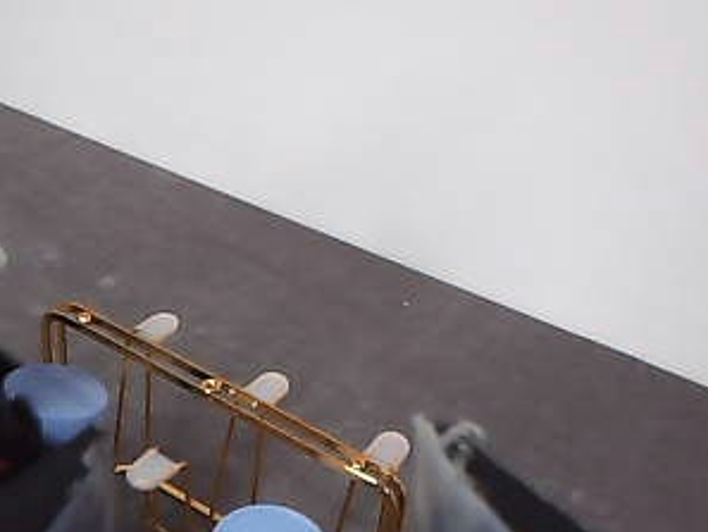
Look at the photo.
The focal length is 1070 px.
Camera-to-surface at <439, 490> range (cm)? Leave out the unit.
12.4
Which object lies further away from the lens, the surface at <501, 473> or the surface at <392, 392>?
surface at <392, 392>
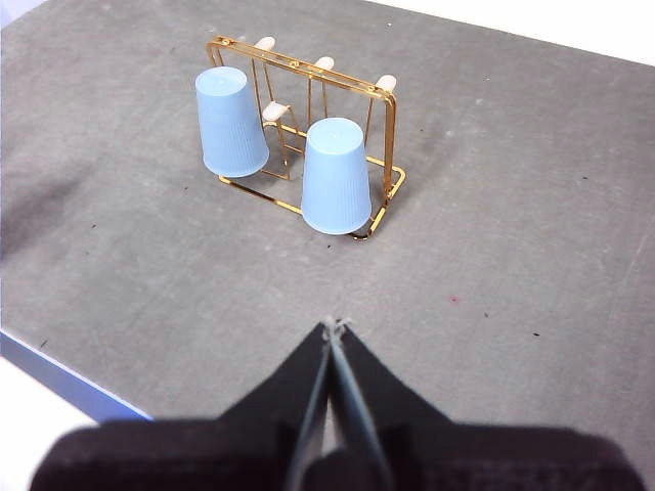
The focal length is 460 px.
Camera-to-surface at <328, 53> range (cm)? Leave out the unit.
76.6
Which object lies further away from the lens, the surface at <301, 281> or the surface at <429, 137>?
surface at <429, 137>
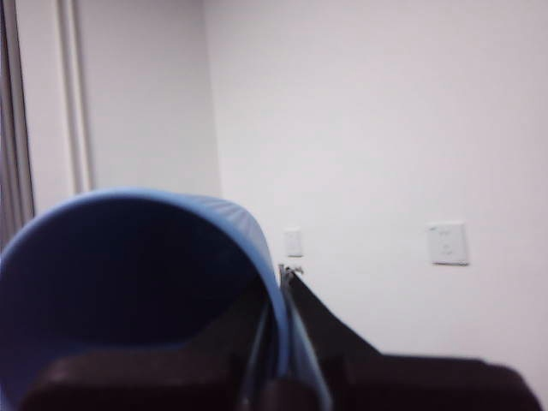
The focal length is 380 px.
Camera-to-surface at <103, 162> range (cm)? Leave out the unit.
120.7
Which object lies further away from the lens, the surface at <490, 42> or the surface at <29, 128>?
surface at <29, 128>
